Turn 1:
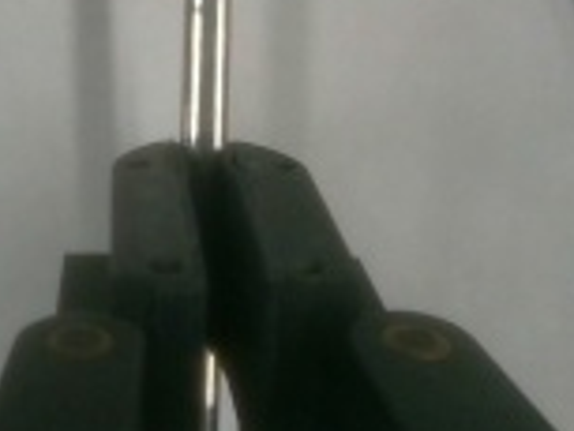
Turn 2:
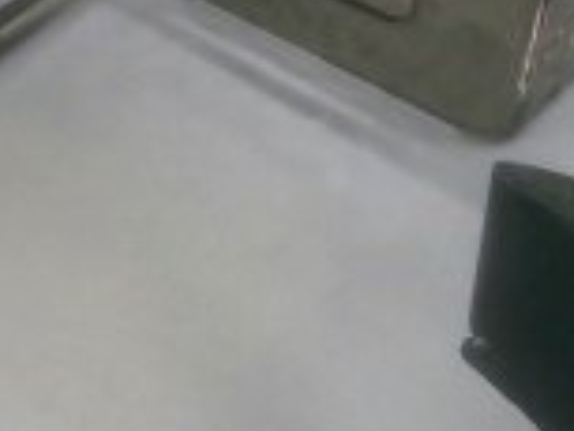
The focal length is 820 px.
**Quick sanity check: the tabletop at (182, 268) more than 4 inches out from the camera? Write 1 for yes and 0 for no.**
1

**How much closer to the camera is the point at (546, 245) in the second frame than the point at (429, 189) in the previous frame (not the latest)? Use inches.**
2.3

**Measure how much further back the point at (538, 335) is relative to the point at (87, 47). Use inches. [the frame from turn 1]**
1.4

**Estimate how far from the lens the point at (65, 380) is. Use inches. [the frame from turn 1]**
2.4

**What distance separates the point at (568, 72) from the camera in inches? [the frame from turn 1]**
6.2

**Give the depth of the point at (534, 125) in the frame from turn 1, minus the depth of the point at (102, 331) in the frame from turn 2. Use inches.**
-2.5

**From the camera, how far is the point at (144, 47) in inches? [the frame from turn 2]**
12.0

